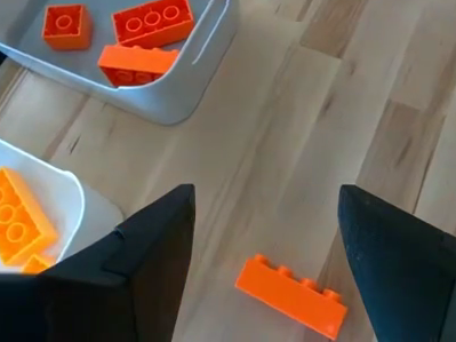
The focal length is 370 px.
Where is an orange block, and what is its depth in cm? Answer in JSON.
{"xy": [290, 295], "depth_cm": 21.8}
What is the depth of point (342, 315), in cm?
21.1
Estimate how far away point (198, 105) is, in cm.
29.7
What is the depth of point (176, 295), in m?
0.086
